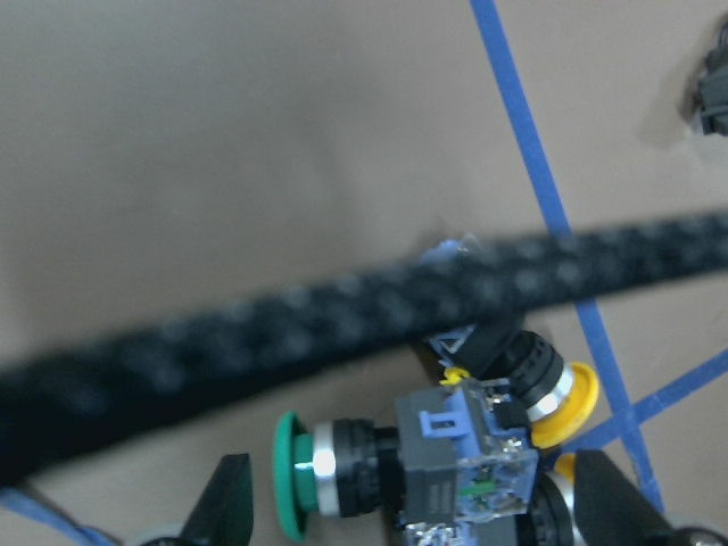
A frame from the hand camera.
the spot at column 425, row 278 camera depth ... 7.5 inches
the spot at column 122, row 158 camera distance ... 6.7 inches
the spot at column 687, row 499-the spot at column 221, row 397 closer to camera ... The spot at column 221, row 397
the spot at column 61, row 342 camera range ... 6.6 inches
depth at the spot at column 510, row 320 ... 7.1 inches
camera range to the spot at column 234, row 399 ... 7.1 inches
